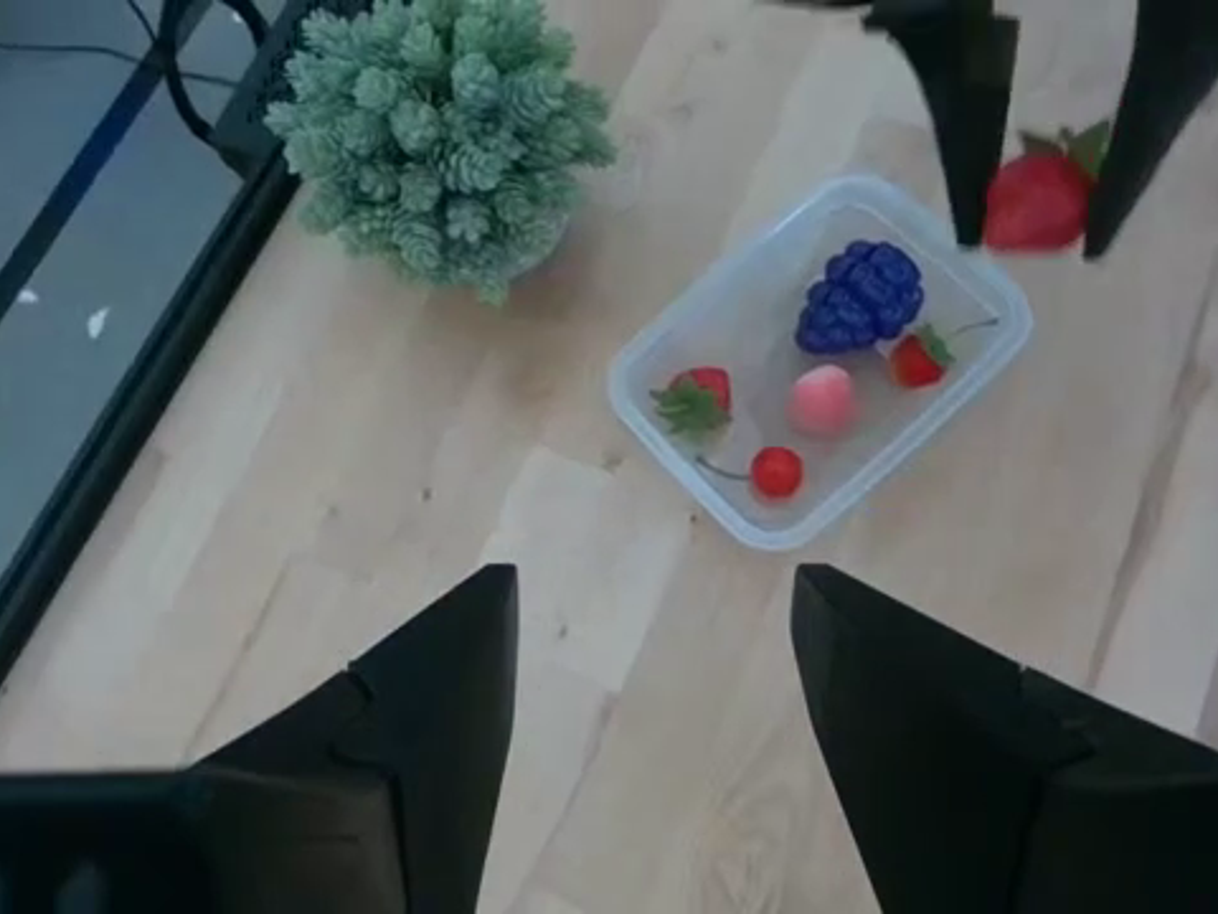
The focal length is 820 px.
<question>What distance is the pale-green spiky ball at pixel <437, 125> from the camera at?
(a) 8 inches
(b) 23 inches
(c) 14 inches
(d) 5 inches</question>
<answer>c</answer>
